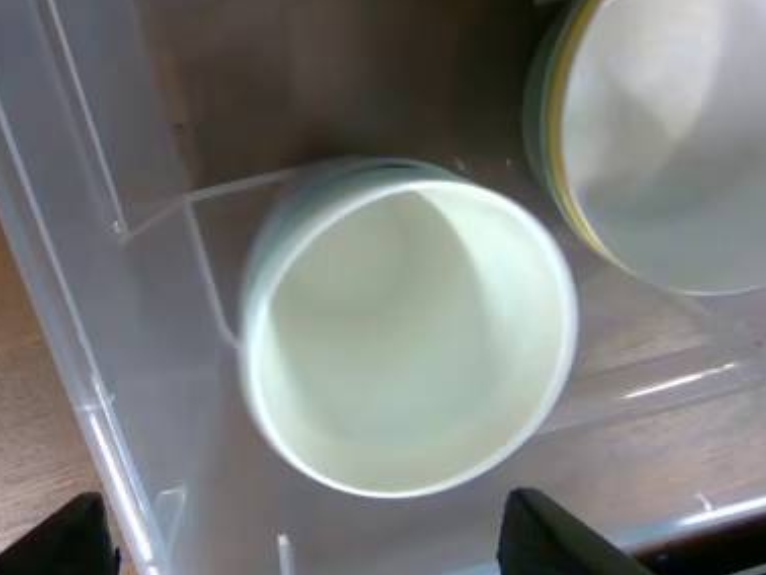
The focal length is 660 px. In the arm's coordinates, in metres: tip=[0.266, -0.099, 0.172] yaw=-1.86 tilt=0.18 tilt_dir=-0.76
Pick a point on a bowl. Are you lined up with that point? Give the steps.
Bowl: pixel (732, 96)
Going straight down, the gripper lands at: (276, 244)
Error right in the picture ≈ 0.175 m
Error up in the picture ≈ 0.060 m
Picture right, in the arm's axes = (cos(yaw), sin(yaw)) = (cos(-1.86), sin(-1.86)) = (-0.285, -0.958)
Picture up, in the arm's axes = (-sin(yaw), cos(yaw)) = (0.958, -0.285)
Move = error right × picture right + error up × picture up = 0.175 × (-0.285, -0.958) + 0.060 × (0.958, -0.285) = (0.008, -0.185) m
Goal = tip + move = (0.266, -0.099) + (0.008, -0.185) = (0.274, -0.284) m
Length of the move = √(0.008² + (-0.185)²) = 0.185 m
Lined up (within 0.02 m)? 0.185 ≥ 0.02, so no
